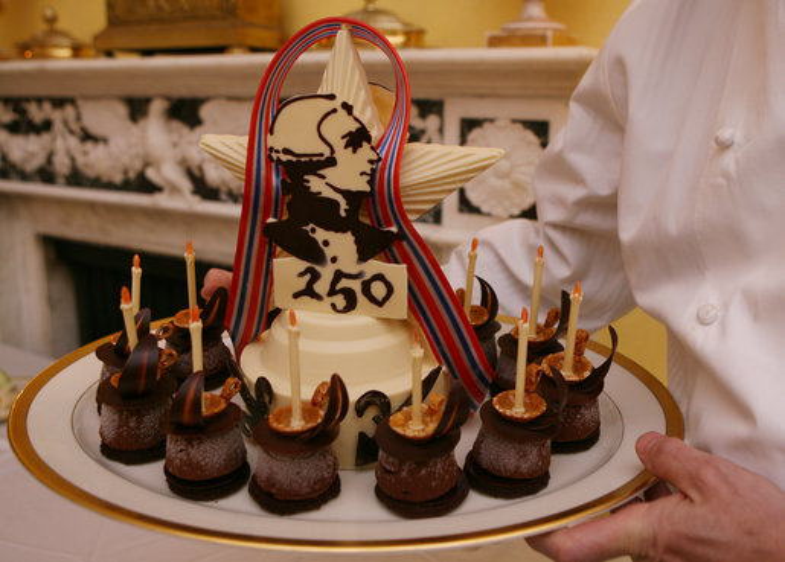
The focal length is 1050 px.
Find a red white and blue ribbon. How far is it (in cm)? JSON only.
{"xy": [380, 210], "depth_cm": 71.6}
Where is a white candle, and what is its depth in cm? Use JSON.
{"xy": [294, 370], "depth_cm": 64.6}
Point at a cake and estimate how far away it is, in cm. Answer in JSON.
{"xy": [345, 238], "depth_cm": 72.7}
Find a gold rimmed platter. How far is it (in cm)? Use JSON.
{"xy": [355, 509], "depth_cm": 65.6}
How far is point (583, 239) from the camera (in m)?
0.90
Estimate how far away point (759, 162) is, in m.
0.69
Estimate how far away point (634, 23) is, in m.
0.80
